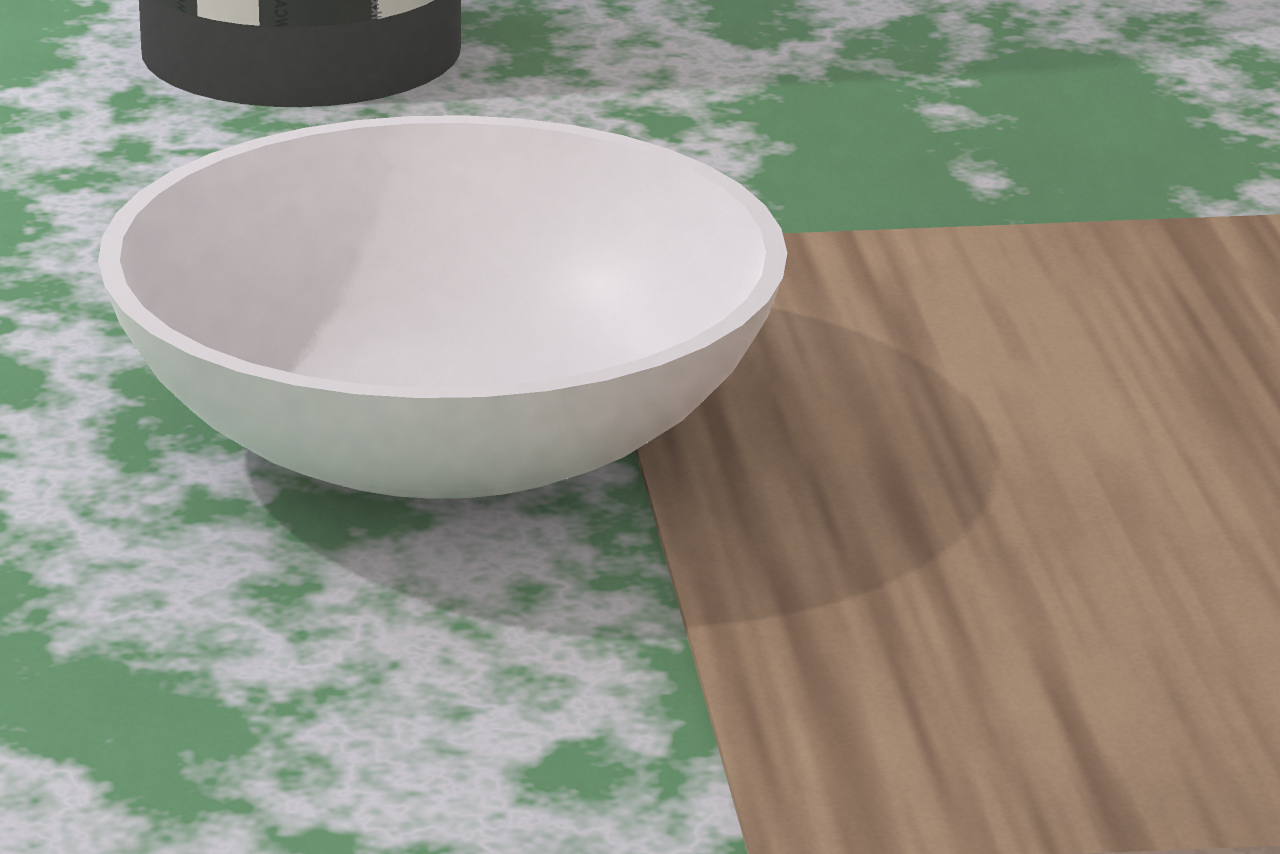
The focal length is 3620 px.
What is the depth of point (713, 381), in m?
0.492
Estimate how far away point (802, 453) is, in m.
0.517
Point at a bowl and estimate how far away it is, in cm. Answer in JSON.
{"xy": [443, 297], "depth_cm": 54.6}
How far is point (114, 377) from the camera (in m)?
0.538
